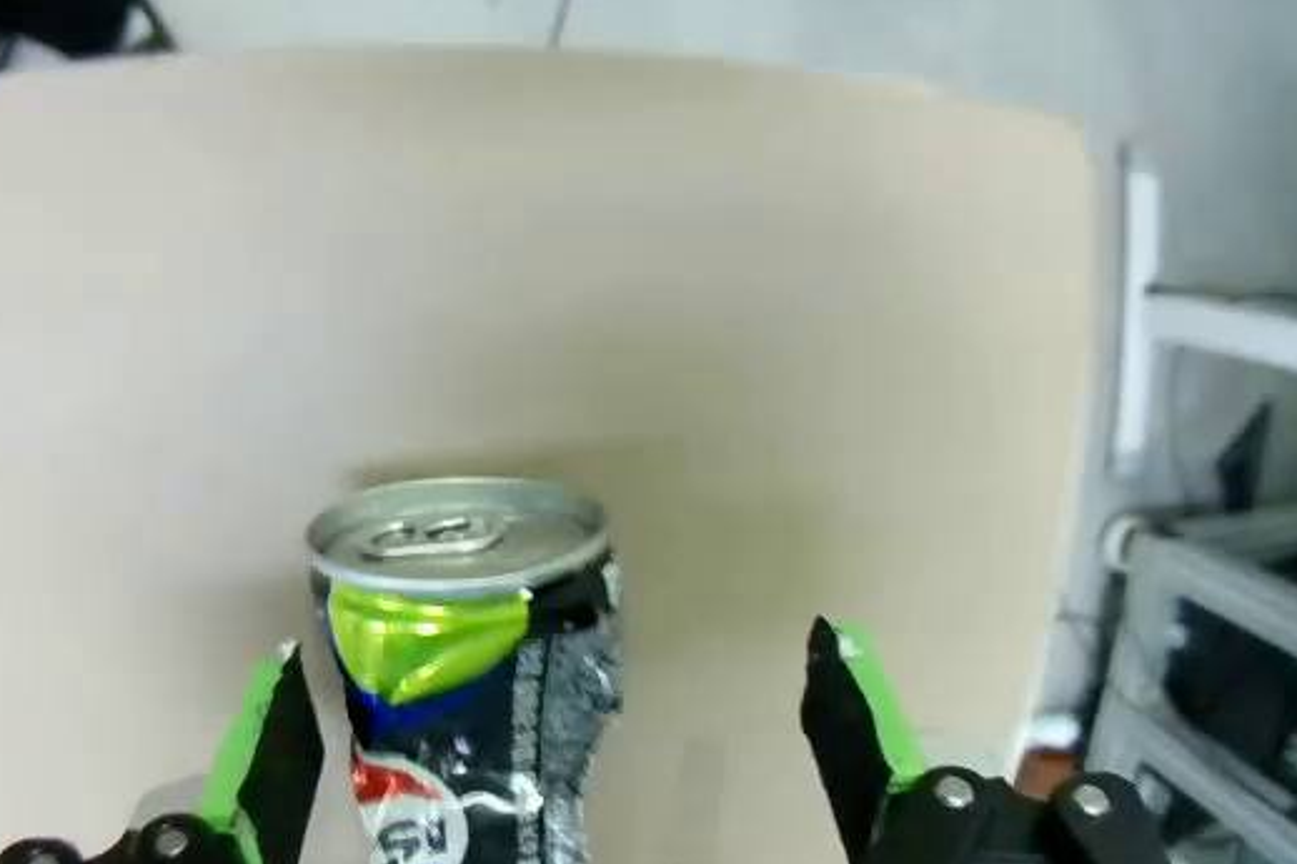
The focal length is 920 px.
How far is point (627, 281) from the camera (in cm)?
17.0
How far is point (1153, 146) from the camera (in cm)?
104.2
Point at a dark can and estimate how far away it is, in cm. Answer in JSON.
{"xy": [464, 589], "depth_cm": 13.6}
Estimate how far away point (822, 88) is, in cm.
16.8
